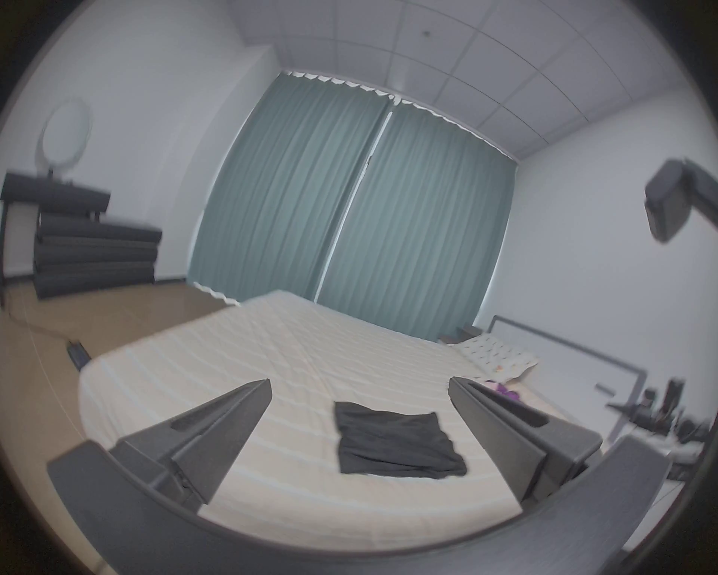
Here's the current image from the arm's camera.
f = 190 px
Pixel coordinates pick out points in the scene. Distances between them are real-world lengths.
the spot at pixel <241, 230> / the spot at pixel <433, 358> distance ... 2.1 m
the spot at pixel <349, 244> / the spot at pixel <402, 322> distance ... 1.0 m
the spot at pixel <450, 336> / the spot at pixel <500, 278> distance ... 0.9 m
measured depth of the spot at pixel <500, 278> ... 1.8 m
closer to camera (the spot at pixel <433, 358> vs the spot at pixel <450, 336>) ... The spot at pixel <433, 358>
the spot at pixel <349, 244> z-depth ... 1.9 m
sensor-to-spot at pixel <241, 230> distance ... 1.8 m
